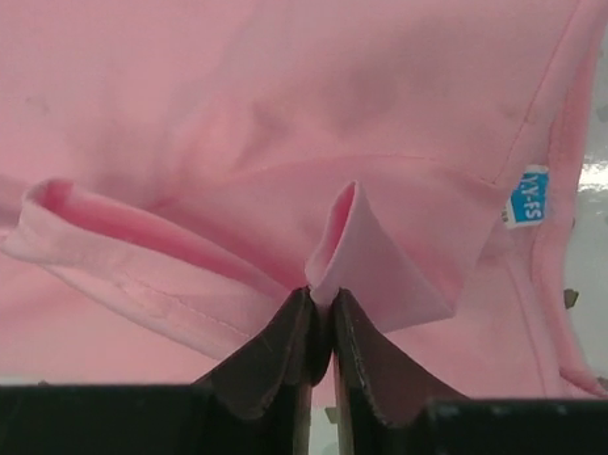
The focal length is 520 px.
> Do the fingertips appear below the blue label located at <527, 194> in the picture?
yes
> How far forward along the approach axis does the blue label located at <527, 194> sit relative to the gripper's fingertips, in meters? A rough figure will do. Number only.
0.06
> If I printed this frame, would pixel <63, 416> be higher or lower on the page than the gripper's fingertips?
lower
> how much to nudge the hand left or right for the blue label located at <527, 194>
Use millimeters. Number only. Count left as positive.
-77
